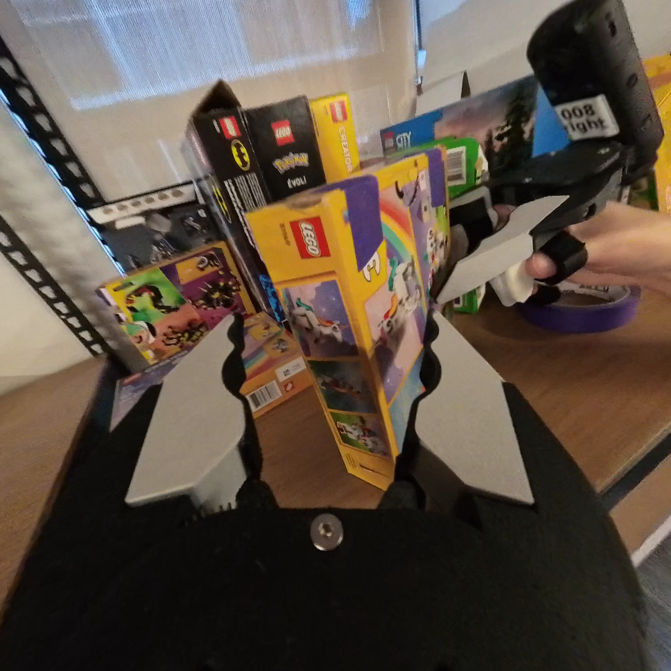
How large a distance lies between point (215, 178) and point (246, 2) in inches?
17.74

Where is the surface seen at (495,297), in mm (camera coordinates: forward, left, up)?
(370, -209, 50)

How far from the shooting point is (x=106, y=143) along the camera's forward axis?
0.449 metres

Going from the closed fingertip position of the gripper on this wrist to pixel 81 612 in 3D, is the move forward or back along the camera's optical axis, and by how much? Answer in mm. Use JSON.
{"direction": "back", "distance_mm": 108}

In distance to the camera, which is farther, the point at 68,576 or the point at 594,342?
the point at 594,342

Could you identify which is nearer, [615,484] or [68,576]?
[68,576]

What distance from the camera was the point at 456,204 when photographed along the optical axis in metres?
0.243

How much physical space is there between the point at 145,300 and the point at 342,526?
41.1cm

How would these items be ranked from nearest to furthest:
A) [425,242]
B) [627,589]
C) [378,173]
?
[627,589], [378,173], [425,242]

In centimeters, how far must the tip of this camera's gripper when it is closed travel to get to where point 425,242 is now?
7.2

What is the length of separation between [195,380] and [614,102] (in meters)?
0.278

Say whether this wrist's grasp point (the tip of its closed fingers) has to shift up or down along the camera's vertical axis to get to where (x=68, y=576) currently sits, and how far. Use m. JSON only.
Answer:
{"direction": "down", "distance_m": 0.056}

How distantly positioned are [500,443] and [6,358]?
0.752m

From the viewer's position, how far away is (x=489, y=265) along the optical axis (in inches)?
6.93

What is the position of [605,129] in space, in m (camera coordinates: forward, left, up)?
(0.187, -0.179, 0.137)

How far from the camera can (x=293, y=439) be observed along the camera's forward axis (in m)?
0.255

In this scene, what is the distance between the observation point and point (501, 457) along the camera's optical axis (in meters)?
0.066

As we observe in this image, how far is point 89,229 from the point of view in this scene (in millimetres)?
479

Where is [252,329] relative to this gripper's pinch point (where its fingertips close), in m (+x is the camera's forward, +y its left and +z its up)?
(0.206, 0.105, -0.007)

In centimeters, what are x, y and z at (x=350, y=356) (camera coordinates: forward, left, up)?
(13.4, -0.7, -1.0)

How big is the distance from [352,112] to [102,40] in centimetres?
43.6

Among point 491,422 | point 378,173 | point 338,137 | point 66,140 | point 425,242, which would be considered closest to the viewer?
point 491,422

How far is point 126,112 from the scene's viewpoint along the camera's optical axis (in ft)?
1.469

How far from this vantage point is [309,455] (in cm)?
23.7

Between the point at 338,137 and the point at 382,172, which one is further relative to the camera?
the point at 338,137

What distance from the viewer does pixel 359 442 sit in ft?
0.570

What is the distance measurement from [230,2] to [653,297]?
0.736 metres
